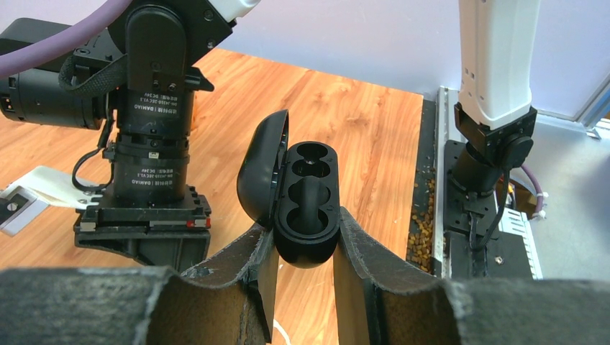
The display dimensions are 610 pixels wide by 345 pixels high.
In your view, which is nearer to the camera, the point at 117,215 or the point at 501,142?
the point at 117,215

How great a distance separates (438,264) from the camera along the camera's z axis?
0.375m

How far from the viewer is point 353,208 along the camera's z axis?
0.426 m

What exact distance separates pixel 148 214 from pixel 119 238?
0.036 metres

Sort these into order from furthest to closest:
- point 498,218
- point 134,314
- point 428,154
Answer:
point 428,154, point 498,218, point 134,314

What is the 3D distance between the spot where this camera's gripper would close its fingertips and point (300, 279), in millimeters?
220

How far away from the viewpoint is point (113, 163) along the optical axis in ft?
0.812

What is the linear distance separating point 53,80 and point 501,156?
447mm

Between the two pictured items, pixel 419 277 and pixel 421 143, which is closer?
pixel 419 277

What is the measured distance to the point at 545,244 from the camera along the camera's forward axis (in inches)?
16.06

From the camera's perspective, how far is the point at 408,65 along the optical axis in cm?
68.8

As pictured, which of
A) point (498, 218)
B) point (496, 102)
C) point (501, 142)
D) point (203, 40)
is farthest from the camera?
point (498, 218)

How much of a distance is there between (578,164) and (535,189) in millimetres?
150

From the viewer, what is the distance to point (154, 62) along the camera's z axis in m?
0.205

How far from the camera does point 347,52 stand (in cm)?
70.7

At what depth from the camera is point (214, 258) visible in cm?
8.5

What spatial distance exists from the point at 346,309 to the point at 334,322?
248 millimetres

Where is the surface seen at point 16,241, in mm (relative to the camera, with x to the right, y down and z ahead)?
(-332, 74, 348)

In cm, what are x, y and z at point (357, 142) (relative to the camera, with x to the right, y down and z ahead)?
(8.1, -5.6, 53.2)

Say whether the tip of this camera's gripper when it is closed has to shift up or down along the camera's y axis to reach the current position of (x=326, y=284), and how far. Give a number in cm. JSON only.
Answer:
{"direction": "down", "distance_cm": 10.4}

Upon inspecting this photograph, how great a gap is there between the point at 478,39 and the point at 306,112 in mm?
333

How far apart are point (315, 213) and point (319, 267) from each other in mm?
263

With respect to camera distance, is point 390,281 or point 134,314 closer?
point 134,314

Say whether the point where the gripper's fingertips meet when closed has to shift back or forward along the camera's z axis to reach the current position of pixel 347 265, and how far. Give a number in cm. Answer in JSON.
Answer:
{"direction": "back", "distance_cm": 5.9}

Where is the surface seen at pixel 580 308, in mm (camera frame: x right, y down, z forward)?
(29, 14, 33)

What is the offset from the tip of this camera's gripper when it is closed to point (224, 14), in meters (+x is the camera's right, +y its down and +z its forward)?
(-0.054, -0.122, 0.052)

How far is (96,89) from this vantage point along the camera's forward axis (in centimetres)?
21.0
